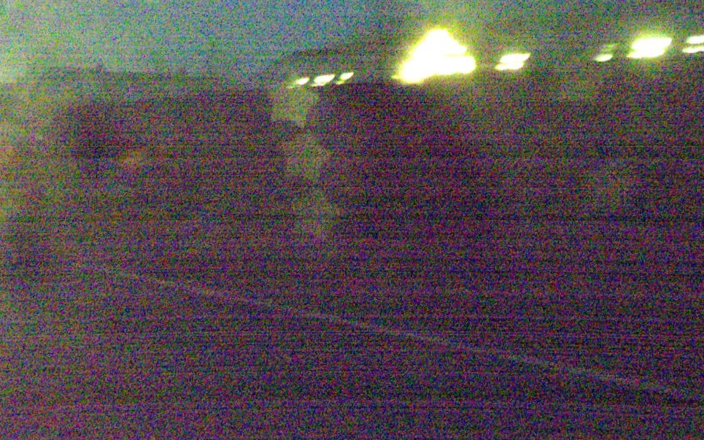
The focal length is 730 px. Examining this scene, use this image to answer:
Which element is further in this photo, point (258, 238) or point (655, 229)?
point (258, 238)

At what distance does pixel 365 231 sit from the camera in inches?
291

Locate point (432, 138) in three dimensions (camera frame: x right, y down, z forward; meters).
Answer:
(0.90, -0.89, 8.07)

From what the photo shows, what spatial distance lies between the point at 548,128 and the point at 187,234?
5.15 metres

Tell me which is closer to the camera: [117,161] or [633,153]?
[633,153]

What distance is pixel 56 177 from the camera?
46.3ft

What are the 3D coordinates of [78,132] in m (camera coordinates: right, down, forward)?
(-5.07, -1.58, 13.42)

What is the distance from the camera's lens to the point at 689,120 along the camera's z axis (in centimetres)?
623

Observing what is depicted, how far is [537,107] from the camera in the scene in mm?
7214

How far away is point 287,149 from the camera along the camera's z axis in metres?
9.69

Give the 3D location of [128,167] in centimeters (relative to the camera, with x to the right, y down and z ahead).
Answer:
(-378, -87, 1234)

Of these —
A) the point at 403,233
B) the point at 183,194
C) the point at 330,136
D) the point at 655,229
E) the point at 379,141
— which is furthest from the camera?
the point at 183,194

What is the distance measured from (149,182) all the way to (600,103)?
304 inches

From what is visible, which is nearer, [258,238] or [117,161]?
[258,238]

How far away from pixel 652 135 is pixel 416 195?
9.08ft

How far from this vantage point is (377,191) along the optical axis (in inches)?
342

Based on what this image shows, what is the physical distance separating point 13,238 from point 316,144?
6.28 meters

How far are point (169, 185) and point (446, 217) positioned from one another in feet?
19.9

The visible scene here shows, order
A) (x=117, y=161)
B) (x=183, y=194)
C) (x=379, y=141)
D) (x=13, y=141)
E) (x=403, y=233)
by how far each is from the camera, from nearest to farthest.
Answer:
(x=403, y=233)
(x=379, y=141)
(x=183, y=194)
(x=117, y=161)
(x=13, y=141)

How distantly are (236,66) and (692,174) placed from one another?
188ft

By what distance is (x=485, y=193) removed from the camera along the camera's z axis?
7711mm

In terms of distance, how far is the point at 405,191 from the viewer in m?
8.44

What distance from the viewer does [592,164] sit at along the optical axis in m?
6.89
